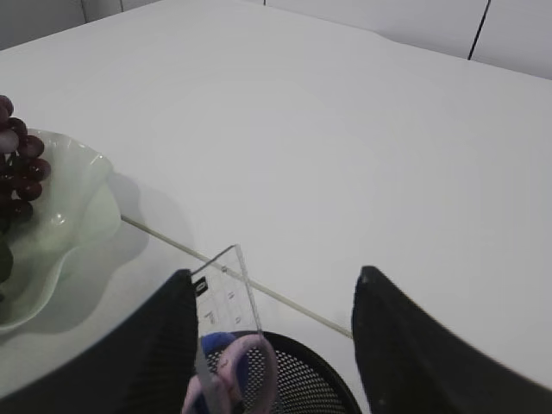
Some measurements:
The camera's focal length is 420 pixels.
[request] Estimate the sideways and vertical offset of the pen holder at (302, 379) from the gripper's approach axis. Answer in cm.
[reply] In the end effector's frame, pointing the fingers straight at the pen holder at (302, 379) calls for a shift of 1.2 cm to the right and 6.8 cm down.
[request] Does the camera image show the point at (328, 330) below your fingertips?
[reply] Yes.
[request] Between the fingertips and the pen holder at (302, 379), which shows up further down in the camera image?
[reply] In the camera image, the pen holder at (302, 379) appears further down.
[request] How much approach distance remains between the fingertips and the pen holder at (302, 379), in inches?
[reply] 1.0 in from the fingertips.
